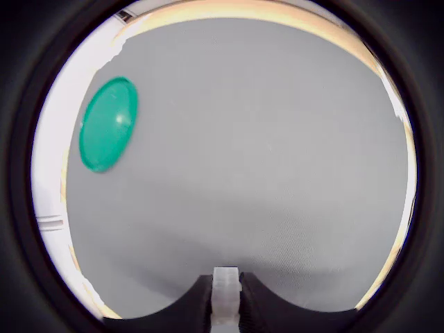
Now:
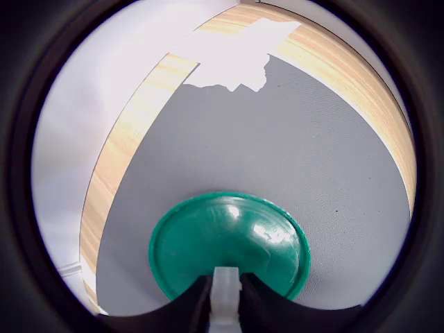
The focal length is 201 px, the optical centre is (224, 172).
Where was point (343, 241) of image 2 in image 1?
[163, 74]
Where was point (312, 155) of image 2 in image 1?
[136, 58]
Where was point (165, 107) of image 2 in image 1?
[91, 85]
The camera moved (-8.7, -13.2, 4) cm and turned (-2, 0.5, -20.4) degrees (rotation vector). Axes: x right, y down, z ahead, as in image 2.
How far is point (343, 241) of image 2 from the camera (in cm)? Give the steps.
In image 1: (163, 74)
Lens distortion: too large to triangulate
Depth by eye: about 8.2 cm
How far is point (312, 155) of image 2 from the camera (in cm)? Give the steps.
In image 1: (136, 58)
Lens distortion: too large to triangulate
Depth by eye: about 8.9 cm
